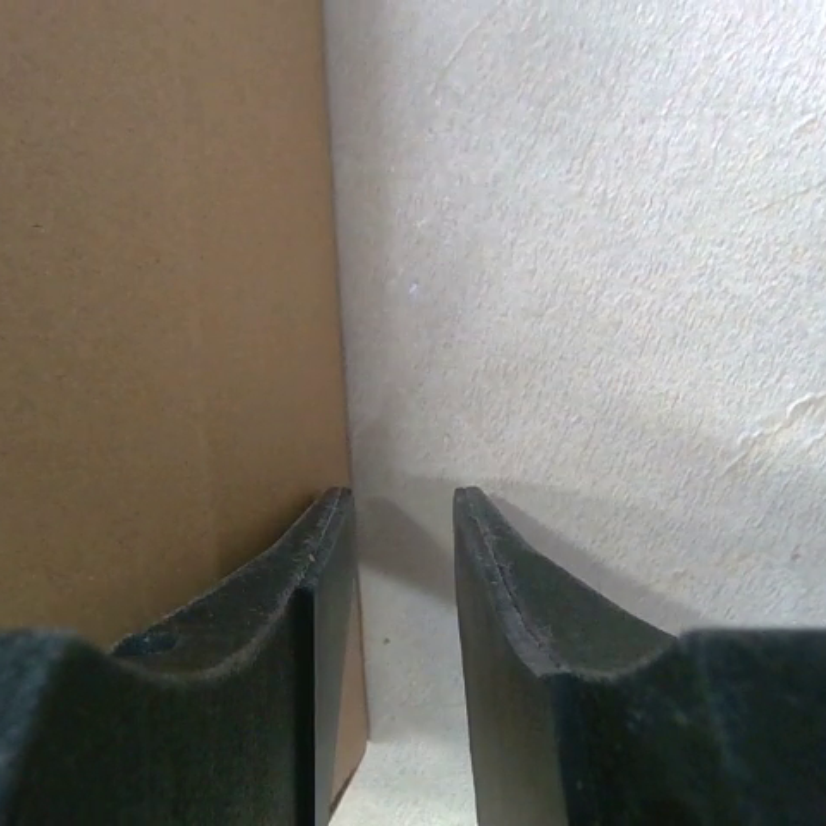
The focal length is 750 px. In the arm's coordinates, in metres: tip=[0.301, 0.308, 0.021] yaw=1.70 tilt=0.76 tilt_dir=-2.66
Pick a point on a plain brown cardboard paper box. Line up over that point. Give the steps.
Plain brown cardboard paper box: at (6, 362)
Going straight down, the gripper lands at: (416, 487)
Gap right in the image ~ -0.024 m
Gap up in the image ~ 0.034 m
Image right, in the arm's axes = (cos(yaw), sin(yaw)) = (cos(1.70), sin(1.70)) = (-0.129, 0.992)
Image up, in the arm's axes = (-sin(yaw), cos(yaw)) = (-0.992, -0.129)
Move = gap right * image right + gap up * image up = -0.024 * (-0.129, 0.992) + 0.034 * (-0.992, -0.129) = (-0.031, -0.028) m
Target = tip + move = (0.301, 0.308) + (-0.031, -0.028) = (0.270, 0.280) m
Length of the move = sqrt((-0.031)**2 + (-0.028)**2) = 0.042 m
Lined up to begin with (within 0.02 m)? 0.042 >= 0.02, so no
